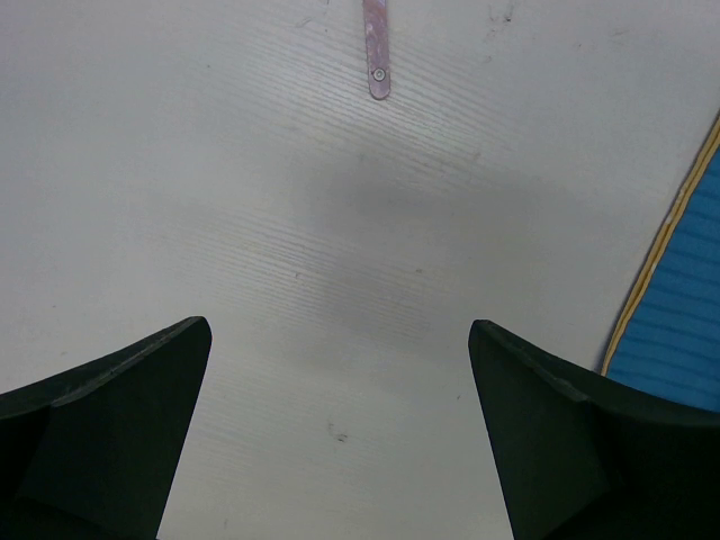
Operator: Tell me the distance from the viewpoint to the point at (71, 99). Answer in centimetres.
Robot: 24.7
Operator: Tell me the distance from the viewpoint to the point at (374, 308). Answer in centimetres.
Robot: 27.6
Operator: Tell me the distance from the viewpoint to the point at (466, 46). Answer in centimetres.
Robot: 23.3
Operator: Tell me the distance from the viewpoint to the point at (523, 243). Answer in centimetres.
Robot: 26.1
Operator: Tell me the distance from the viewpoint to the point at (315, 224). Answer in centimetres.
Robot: 26.2
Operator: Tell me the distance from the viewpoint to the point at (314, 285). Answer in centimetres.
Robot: 27.3
